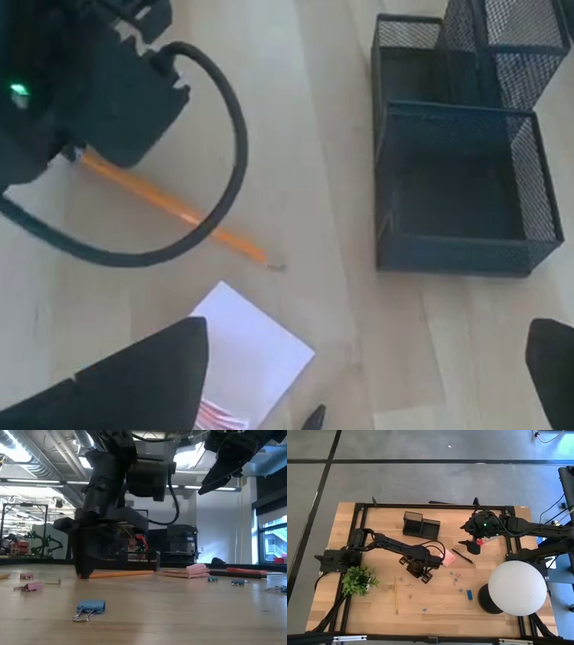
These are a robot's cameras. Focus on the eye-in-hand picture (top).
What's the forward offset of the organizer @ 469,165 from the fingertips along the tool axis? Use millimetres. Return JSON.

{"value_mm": 281}

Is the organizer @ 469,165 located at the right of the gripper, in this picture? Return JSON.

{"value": true}

